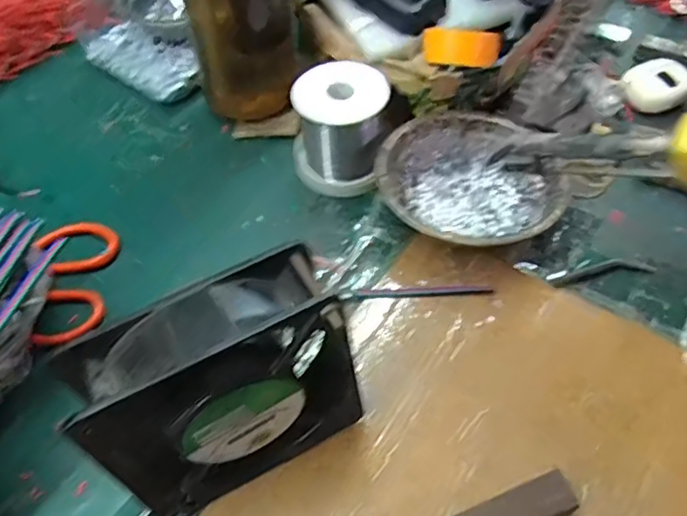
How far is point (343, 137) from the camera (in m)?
0.42
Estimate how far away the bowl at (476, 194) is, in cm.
42.2
